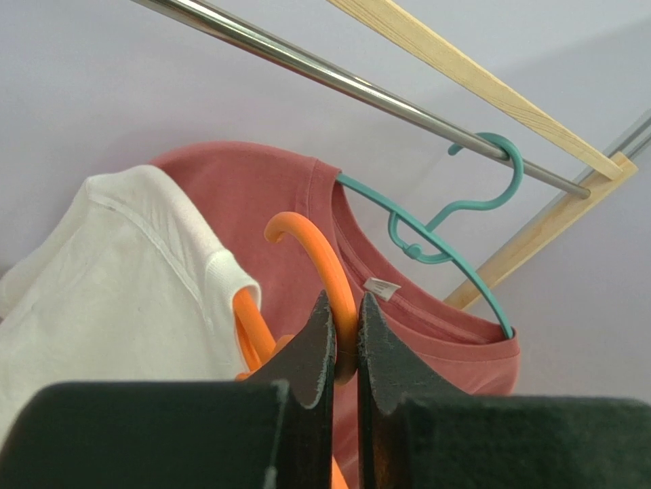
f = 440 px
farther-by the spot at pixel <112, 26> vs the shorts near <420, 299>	no shorts in this image
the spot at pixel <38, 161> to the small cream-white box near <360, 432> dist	can't see any small cream-white box
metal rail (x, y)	<340, 77>
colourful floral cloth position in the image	can't see any colourful floral cloth
